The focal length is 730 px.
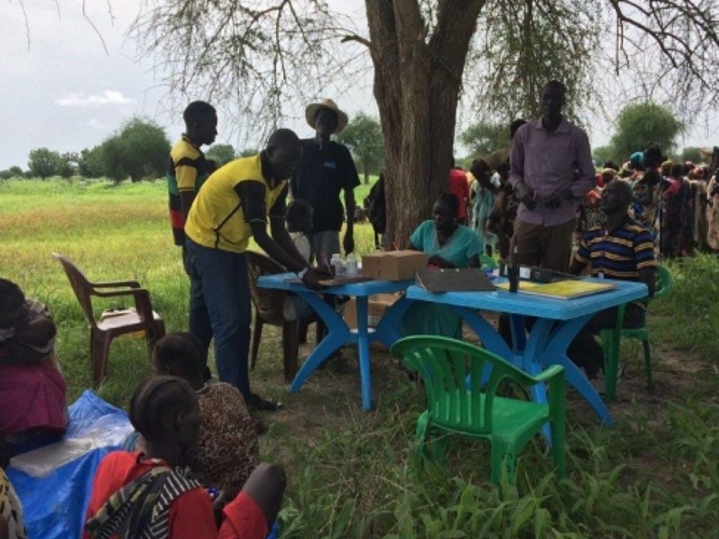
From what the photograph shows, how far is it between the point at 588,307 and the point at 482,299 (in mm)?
516

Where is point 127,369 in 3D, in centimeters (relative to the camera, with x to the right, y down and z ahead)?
(-166, 72, 531)

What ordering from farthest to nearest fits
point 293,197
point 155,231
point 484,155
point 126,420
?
point 155,231
point 484,155
point 293,197
point 126,420

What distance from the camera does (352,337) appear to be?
15.1ft

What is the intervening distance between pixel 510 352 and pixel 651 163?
6.43 m

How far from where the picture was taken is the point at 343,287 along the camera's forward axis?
4266 mm

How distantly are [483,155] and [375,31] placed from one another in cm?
279

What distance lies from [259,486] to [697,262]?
23.3 feet

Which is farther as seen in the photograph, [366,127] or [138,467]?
[366,127]

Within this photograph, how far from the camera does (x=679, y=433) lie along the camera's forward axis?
3.62 meters

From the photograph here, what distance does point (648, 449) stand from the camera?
142 inches

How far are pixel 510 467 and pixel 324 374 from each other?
250cm

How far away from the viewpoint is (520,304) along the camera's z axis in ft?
11.6

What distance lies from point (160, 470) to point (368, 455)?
1535mm

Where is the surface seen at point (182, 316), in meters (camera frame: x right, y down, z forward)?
(-1.70, 0.45, 7.12)

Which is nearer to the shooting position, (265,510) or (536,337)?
(265,510)

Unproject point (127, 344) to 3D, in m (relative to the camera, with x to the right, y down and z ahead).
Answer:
(-1.90, 0.62, 6.07)

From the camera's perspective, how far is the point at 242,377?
14.6 ft

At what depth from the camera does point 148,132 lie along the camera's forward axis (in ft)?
250

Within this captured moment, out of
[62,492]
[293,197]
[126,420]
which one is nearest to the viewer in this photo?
[62,492]

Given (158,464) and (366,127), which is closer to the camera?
(158,464)

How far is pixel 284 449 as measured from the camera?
387cm

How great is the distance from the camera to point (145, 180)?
7433 centimetres
